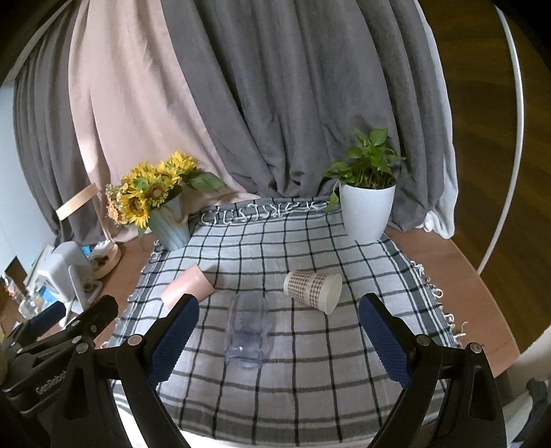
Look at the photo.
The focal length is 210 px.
**Question:** Next, the distance between the point at column 343, row 184 and the point at column 247, row 167.
1: 28.8 cm
2: 17.2 cm
**Answer:** 1

**Question:** Next, the distance between the point at column 303, row 211 and the point at column 408, row 157.
1: 35.0 cm
2: 8.5 cm
3: 17.3 cm
**Answer:** 1

**Question:** Next, the distance between the point at column 314, row 115 and the point at column 192, row 101.
1: 37.6 cm
2: 24.1 cm
3: 9.9 cm
4: 15.4 cm
**Answer:** 1

**Question:** What's the camera's distance to the point at column 303, row 211?
1: 64.7 cm
2: 32.5 cm
**Answer:** 1

**Question:** How far is the point at column 314, row 115 from me, looking through this camera?
1: 25.6 cm
2: 46.6 cm
**Answer:** 2

